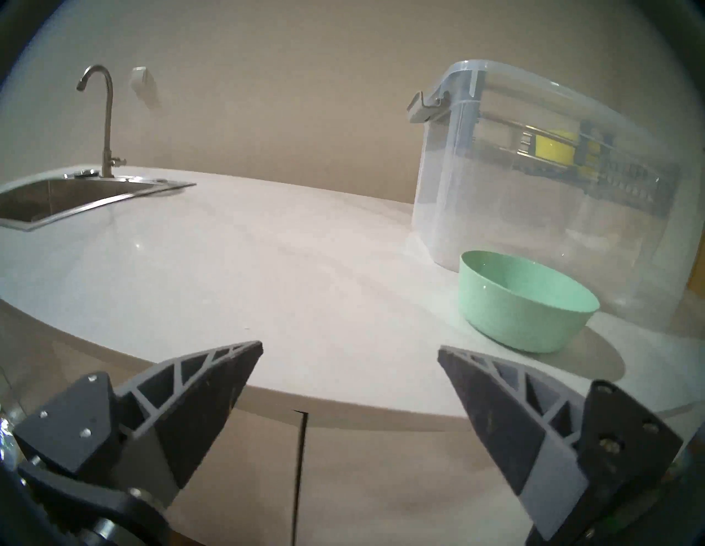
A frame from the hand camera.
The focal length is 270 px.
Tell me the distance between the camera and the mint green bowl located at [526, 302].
0.166 m
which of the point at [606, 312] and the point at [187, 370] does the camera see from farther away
The point at [606, 312]
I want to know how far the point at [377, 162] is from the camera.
1.106 m
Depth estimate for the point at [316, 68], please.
0.962 m
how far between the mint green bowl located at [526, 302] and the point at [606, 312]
0.248 m
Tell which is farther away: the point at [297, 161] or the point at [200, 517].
The point at [297, 161]
